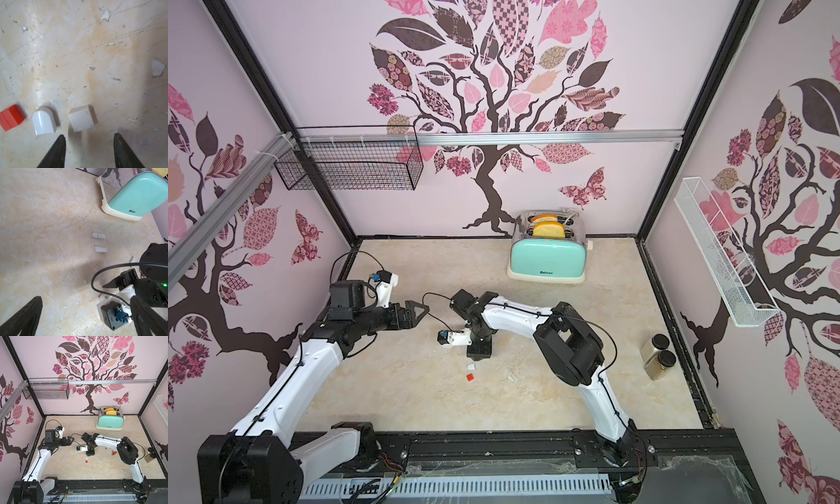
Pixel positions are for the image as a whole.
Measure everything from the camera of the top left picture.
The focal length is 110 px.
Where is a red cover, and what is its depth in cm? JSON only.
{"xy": [10, 117], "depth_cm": 9.3}
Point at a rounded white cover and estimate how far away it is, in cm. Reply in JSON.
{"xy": [44, 120], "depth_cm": 9.3}
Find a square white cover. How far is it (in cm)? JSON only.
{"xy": [82, 118], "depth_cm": 9.1}
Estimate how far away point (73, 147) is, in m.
0.107
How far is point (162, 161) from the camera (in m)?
0.107
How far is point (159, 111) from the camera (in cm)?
9.6
